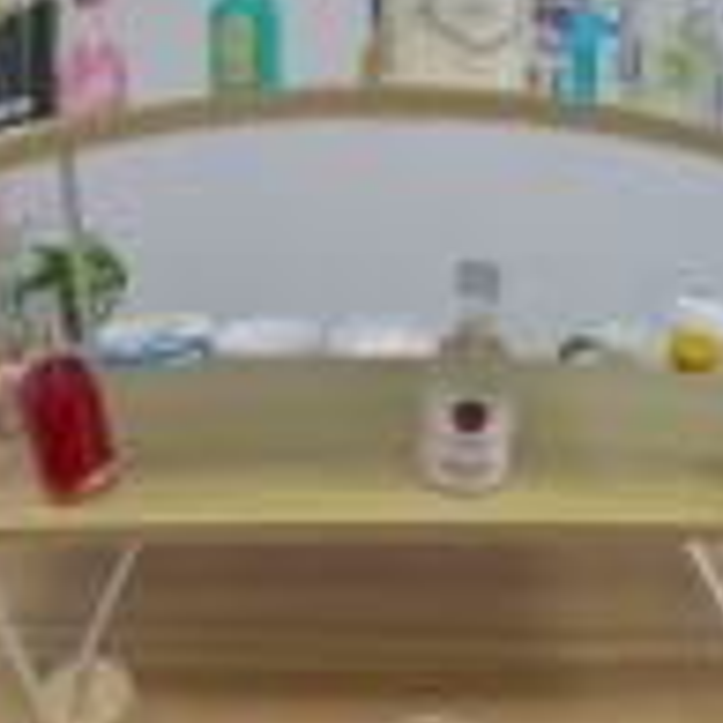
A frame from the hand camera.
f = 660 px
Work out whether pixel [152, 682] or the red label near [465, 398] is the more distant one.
pixel [152, 682]
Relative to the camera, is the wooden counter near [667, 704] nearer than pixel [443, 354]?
Nope.
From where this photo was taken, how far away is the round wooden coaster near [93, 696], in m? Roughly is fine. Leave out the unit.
0.19
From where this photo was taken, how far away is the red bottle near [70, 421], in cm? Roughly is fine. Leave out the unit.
27
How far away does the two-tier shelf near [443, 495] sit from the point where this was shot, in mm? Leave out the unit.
281
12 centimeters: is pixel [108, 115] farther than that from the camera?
Yep.
